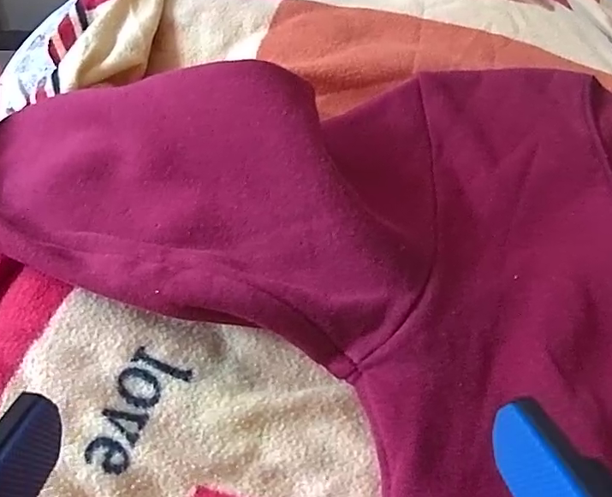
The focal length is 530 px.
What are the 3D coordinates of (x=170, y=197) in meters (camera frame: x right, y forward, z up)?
(-0.058, 0.219, 0.022)

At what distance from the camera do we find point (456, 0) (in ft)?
1.147

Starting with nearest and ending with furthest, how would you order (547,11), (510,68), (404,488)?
1. (404,488)
2. (510,68)
3. (547,11)

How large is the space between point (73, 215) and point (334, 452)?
0.151 metres

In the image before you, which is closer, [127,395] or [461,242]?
[127,395]

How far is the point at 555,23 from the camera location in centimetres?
34.8

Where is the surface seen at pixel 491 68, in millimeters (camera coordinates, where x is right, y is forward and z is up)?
(120, 307, 115)

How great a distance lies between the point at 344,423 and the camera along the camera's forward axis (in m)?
0.198

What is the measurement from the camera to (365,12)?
33.9cm

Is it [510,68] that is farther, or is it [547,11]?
[547,11]

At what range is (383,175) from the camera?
0.846 ft

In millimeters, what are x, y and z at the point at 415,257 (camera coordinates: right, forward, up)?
(46, 215, -4)

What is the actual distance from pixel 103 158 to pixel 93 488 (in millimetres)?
147

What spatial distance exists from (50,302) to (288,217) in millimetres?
106

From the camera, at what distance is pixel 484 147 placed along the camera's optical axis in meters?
0.272

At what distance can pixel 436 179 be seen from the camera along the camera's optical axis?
265 millimetres

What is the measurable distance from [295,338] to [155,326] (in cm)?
5.9

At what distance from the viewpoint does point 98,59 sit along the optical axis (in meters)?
0.295

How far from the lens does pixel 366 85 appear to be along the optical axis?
0.297 meters

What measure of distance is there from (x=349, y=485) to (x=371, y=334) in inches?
2.32

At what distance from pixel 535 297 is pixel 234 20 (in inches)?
9.98

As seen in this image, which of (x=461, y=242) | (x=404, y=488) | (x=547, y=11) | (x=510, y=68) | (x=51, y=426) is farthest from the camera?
(x=547, y=11)
